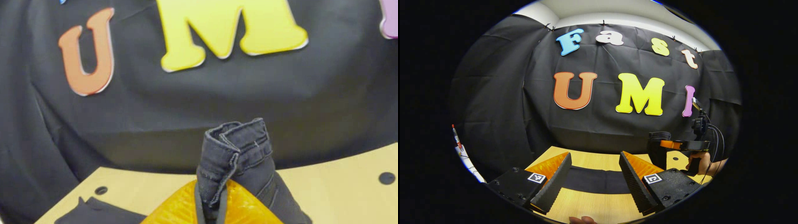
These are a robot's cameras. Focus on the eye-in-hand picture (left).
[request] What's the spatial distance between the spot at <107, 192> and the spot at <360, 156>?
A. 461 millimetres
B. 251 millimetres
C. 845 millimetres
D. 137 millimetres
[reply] C
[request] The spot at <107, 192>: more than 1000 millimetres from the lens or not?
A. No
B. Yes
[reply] A
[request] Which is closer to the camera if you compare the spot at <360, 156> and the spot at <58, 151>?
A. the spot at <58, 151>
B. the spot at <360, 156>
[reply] B
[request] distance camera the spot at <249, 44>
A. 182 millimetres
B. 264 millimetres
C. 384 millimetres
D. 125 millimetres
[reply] C
